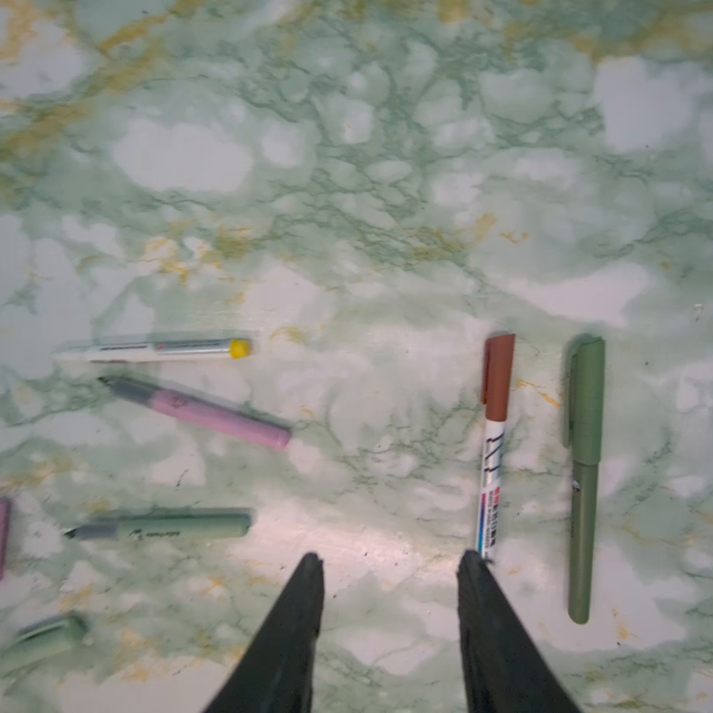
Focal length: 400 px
Looking at this photo, what's the depth of the dark green pen located at (587, 360)? -> 19.0 cm
Next target the brown cap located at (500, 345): what gripper-frame move gets the fingertips there? -> right 5.9 cm, up 0.1 cm and forward 11.5 cm
Can you see if the dark green pen located at (587, 360) is left of the fingertips? -> no
Looking down the gripper's axis, how far ahead of the tips is the pink pen located at (167, 402)? -> 12.8 cm
Relative to the hand, does the pink pen located at (167, 402) fall on the left or right? -> left
